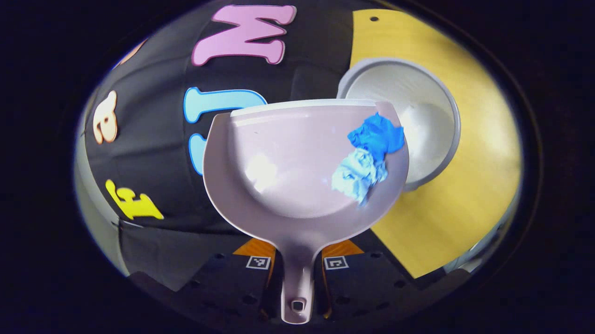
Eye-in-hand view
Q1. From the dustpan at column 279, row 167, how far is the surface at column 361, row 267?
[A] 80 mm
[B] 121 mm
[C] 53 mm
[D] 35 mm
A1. B

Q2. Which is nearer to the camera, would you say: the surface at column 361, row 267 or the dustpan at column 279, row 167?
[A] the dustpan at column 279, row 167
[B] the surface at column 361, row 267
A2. B

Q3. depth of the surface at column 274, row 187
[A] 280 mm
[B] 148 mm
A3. B

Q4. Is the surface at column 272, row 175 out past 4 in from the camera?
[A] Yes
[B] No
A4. A

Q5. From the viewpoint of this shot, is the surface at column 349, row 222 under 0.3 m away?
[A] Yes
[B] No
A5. A

